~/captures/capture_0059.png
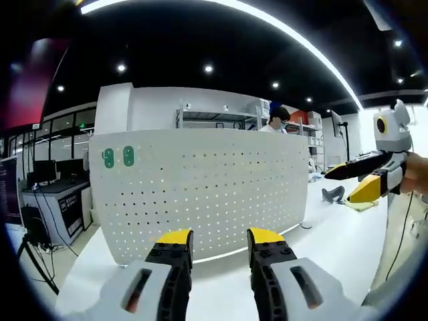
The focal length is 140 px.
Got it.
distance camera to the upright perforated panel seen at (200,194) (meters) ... 0.34
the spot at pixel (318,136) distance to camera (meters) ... 3.92
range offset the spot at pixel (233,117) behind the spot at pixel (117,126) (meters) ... 0.73
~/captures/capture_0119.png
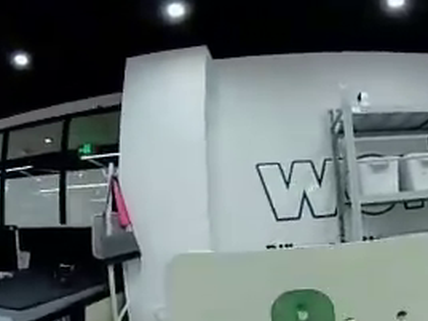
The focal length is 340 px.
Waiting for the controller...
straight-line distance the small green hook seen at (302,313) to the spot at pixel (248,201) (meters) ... 2.49
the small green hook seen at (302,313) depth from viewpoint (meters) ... 0.12
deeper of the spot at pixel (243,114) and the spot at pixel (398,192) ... spot at pixel (243,114)
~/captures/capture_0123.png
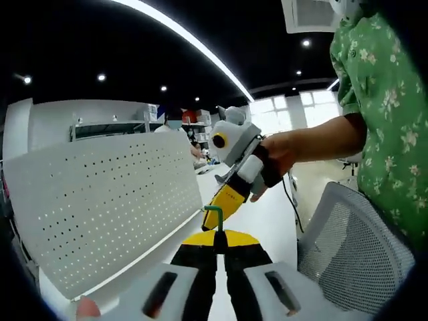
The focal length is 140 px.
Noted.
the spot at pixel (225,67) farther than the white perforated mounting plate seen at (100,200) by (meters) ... 2.12
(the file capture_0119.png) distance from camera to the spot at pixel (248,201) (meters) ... 2.58
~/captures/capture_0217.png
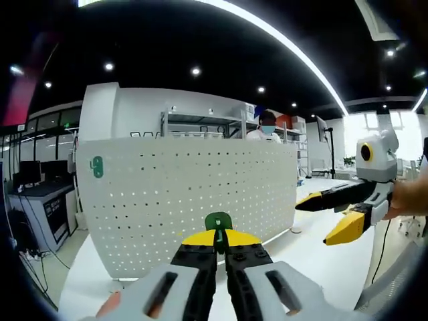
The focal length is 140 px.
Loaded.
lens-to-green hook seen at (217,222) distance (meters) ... 0.12
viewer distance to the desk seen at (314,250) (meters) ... 0.33
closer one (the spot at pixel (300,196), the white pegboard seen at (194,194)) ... white pegboard seen at (194,194)
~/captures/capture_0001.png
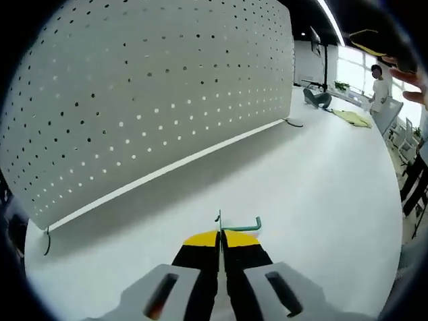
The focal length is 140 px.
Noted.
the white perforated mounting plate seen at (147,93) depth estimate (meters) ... 0.16
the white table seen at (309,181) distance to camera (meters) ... 0.18
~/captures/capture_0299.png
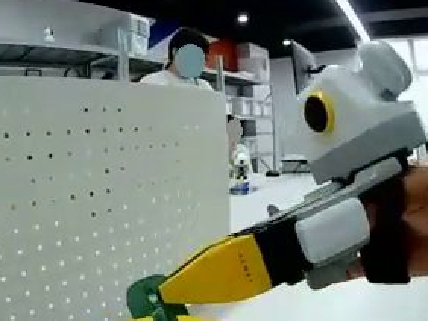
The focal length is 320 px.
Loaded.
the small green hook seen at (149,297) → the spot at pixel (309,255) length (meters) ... 0.07
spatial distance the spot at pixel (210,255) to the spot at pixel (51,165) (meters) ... 0.27
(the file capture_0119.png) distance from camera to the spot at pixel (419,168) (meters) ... 1.83
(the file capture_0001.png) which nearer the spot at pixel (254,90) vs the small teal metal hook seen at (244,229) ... small teal metal hook seen at (244,229)
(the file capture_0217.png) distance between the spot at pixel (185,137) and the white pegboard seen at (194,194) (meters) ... 0.13
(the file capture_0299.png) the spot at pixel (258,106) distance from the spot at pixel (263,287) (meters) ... 4.76
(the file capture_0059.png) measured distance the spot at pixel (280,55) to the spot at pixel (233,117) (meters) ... 1.73
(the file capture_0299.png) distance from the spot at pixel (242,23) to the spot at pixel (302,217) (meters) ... 5.31
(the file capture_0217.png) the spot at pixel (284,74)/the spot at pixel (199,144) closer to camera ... spot at pixel (199,144)
